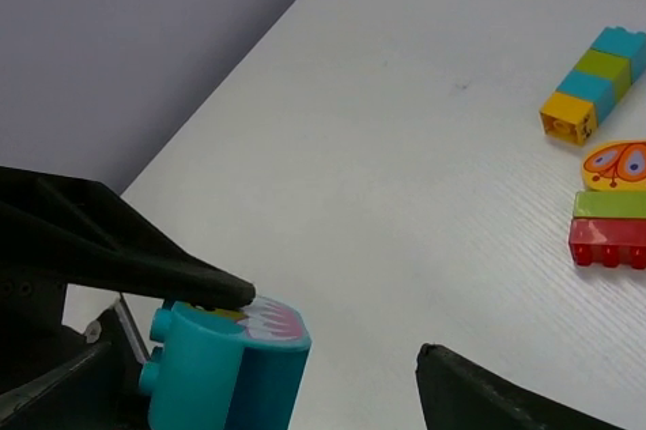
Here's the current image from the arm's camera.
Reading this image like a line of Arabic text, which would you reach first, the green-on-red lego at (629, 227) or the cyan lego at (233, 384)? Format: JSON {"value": "the green-on-red lego"}
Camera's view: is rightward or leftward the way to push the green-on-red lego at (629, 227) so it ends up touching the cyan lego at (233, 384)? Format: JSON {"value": "leftward"}
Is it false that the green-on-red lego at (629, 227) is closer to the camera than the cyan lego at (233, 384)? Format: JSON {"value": "yes"}
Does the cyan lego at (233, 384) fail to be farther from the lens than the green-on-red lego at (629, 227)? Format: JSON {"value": "yes"}
